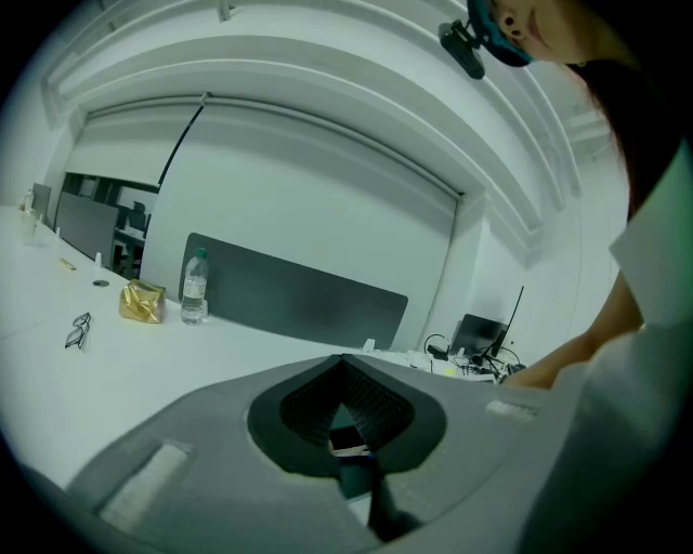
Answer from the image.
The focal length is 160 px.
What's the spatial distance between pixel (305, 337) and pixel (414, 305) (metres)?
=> 0.713 metres
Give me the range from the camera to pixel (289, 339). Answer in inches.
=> 20.7 inches
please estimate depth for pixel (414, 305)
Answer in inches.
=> 38.2 inches
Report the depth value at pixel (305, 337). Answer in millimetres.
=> 546 millimetres
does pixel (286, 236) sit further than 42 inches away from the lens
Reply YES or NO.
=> NO
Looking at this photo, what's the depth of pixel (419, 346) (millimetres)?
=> 988 millimetres
